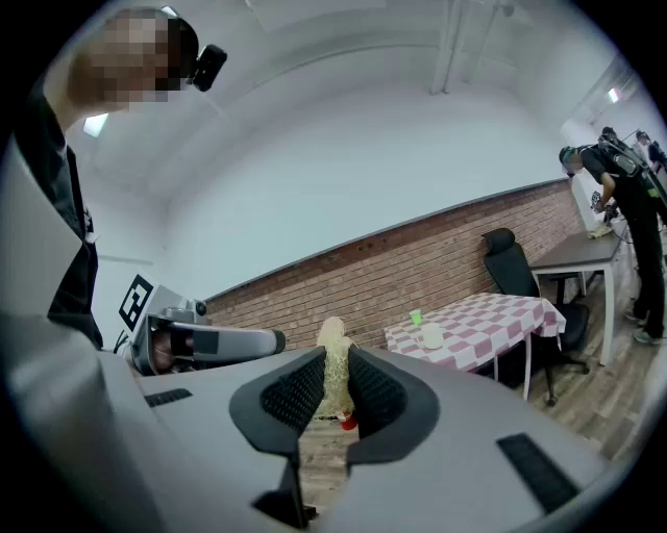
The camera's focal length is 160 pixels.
The spot at (217, 238) is at a depth of 1.335 metres.
The camera is separated from the spot at (268, 181) by 1.244 metres.
Of the spot at (370, 242) and the spot at (233, 332), the lower depth value goes to the spot at (233, 332).
Of the spot at (314, 176) and the spot at (324, 351), the one nearer the lens is the spot at (324, 351).
From the lens, the spot at (378, 265) is about 1.184 metres away.
